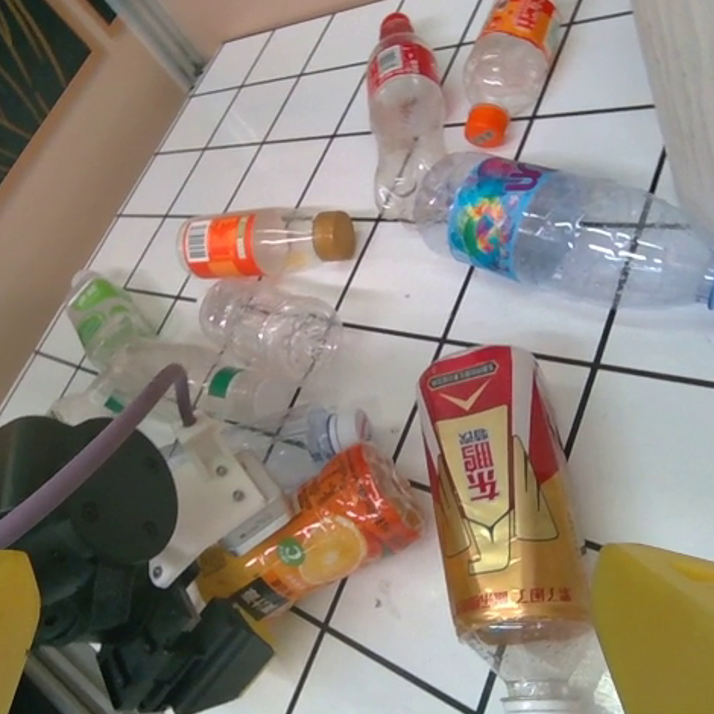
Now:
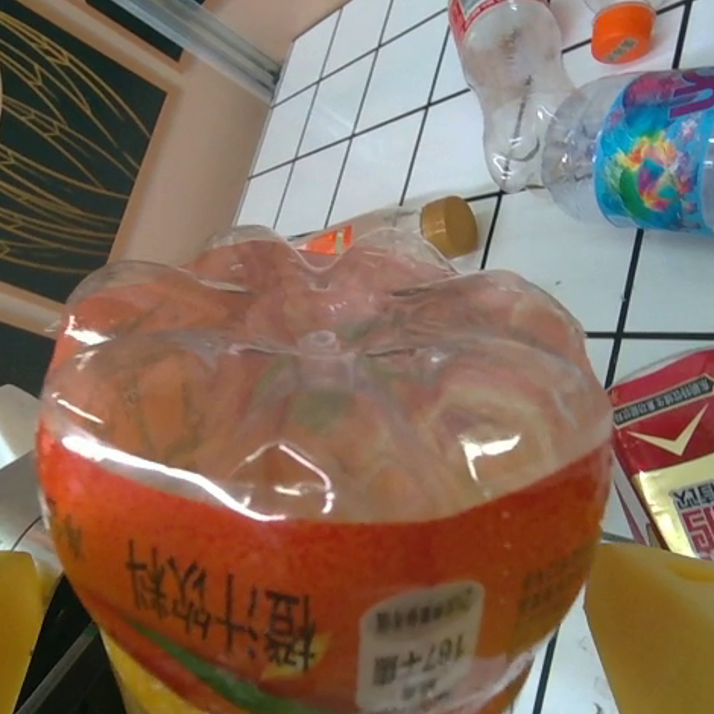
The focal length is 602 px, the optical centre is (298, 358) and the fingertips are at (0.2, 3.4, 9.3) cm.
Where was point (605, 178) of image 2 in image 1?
[456, 221]
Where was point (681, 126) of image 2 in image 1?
[509, 198]
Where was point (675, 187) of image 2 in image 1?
[498, 238]
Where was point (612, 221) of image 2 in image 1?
[455, 255]
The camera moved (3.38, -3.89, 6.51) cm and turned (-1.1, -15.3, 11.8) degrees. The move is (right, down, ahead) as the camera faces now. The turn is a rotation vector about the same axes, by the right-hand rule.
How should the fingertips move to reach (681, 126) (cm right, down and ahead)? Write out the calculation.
Match in image 1: (509, 198)
Lens distortion: small
Corrected for the turn = (509, 198) rotated by (1.1, 15.3, -11.8) degrees = (667, 99)
Parallax in y = 99 - 126 = -27 px
Pixels from centre = 99 - 358 = -259 px
Depth = (focal length * move down - pixels from centre * move ahead) / parallax = (602 * (-3.89) - (-259) * 6.51) / (-27) = (-2341.78 - (-1686.09)) / (-27) = -655.69 / (-27) = 24.3 cm
Right of the camera ~ 15.6 cm
Down from the camera ~ -9.5 cm
From the fingertips = (right, down, depth) - fingertips = (15.6, -9.5, 24.3) - (0.2, 3.4, 9.3) = (15.4, -12.9, 15.0) cm
Would closing now pinch that exact spot? no
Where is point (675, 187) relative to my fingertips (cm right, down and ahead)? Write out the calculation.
Match in image 1: (498, 238)
Lens distortion: small
Corrected for the turn = (498, 238) rotated by (1.1, 15.3, -11.8) degrees = (663, 147)
Parallax in y = 147 - 187 = -40 px
Pixels from centre = 147 - 358 = -211 px
Depth = (focal length * move down - pixels from centre * move ahead) / parallax = (602 * (-3.89) - (-211) * 6.51) / (-40) = (-2341.78 - (-1373.61)) / (-40) = -968.17 / (-40) = 24.2 cm
Right of the camera ~ 15.3 cm
Down from the camera ~ -7.0 cm
From the fingertips = (right, down, depth) - fingertips = (15.3, -7.0, 24.2) - (0.2, 3.4, 9.3) = (15.1, -10.4, 14.9) cm
Would closing now pinch that exact spot? no
